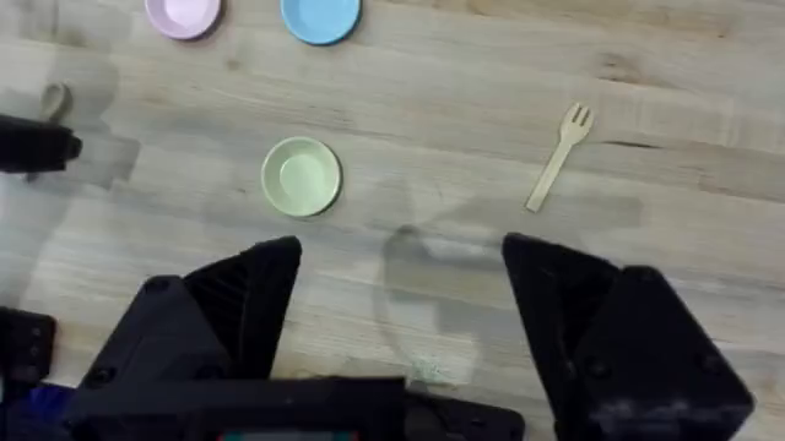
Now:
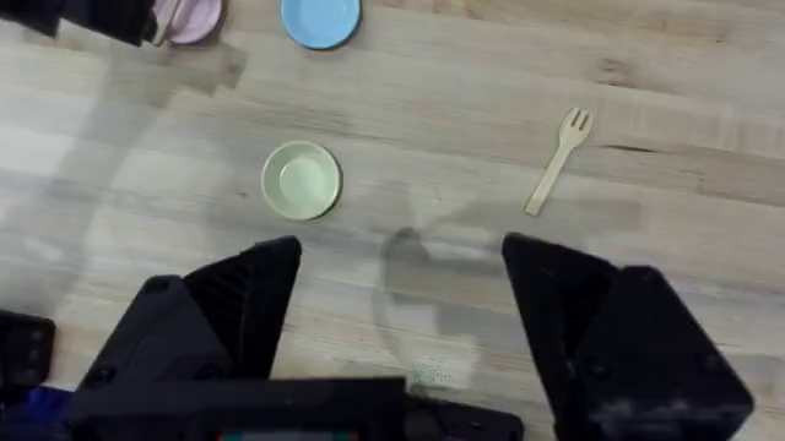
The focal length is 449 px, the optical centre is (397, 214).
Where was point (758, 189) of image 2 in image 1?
[760, 185]
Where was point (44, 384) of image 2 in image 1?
[45, 380]
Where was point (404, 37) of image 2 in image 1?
[404, 32]
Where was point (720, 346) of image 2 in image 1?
[719, 343]
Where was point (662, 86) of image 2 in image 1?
[664, 82]
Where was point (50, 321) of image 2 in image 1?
[51, 317]
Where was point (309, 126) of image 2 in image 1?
[309, 122]
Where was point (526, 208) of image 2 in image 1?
[527, 205]
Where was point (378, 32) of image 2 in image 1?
[378, 27]
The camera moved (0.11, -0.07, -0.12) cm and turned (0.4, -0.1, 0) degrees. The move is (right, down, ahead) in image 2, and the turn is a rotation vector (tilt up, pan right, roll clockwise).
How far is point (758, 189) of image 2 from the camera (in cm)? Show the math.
In image 1: (760, 185)
Lens distortion: small
With the camera's turn undone = (760, 185) rotated by (-0.4, 0.1, 0) degrees = (761, 188)
Shift in x = 761 − 758 = 3 px, too small to triangulate
Depth by eye ≈ 42.3 cm
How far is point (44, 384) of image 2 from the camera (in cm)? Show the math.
In image 1: (45, 380)
Lens distortion: small
With the camera's turn undone = (45, 380) rotated by (-0.4, 0.1, 0) degrees = (45, 383)
Shift in x = 45 − 44 = 1 px, too small to triangulate
Depth by eye ≈ 47.6 cm
